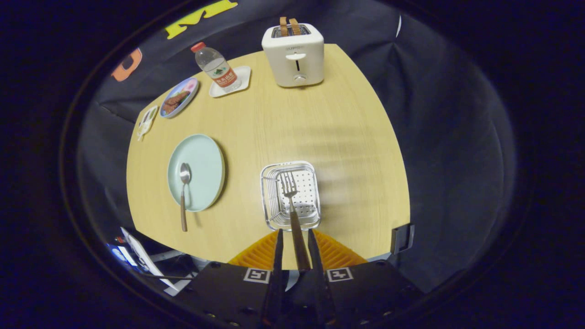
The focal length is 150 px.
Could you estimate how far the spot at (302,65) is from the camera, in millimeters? 237
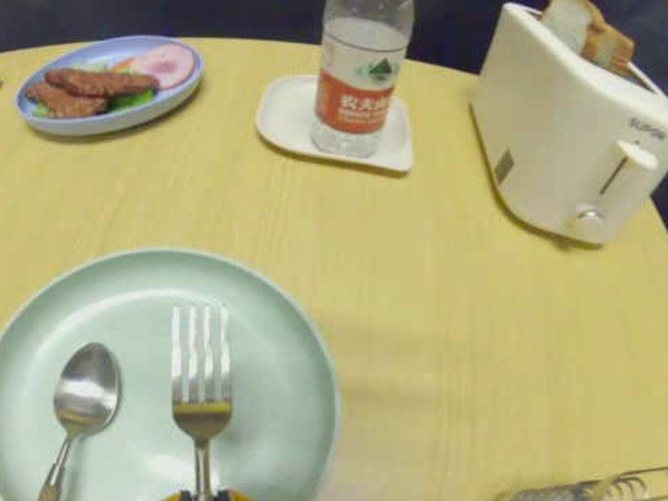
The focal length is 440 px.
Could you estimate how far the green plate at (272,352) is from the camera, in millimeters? 248
